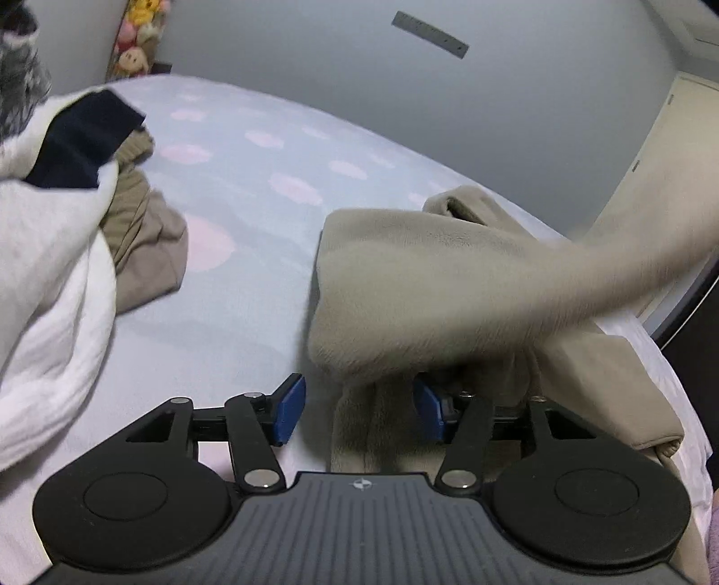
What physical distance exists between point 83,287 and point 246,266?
0.462 ft

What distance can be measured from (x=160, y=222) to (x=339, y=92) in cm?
169.7

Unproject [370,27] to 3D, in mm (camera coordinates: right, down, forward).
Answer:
(78, -1433, 1305)

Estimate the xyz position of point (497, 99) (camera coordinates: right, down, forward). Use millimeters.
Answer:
(797, -1159, 1520)

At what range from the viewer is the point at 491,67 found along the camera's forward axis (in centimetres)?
140.3

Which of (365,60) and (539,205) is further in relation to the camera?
(539,205)

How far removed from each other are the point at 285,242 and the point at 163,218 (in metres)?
0.12

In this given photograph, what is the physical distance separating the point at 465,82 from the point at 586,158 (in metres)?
0.95

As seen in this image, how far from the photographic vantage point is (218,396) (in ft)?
0.59

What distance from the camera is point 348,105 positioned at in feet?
5.21

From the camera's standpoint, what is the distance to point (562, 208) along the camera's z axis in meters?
1.91

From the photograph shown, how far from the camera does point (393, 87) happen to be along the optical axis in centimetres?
151.9

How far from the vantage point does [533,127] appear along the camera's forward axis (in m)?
1.60

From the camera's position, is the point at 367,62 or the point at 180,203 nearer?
the point at 180,203

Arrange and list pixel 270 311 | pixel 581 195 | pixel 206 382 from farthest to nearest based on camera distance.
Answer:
pixel 581 195, pixel 270 311, pixel 206 382

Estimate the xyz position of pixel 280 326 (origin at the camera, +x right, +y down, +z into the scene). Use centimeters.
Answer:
(-5.3, 1.4, 23.9)

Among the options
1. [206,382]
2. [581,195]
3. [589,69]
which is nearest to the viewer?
[206,382]

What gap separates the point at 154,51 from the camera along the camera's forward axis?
45.42 inches

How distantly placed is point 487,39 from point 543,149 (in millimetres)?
748

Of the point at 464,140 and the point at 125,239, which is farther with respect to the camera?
the point at 464,140

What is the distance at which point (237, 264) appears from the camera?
0.873ft

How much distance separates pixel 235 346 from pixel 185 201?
0.18 metres

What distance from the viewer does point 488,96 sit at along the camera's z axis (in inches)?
59.60
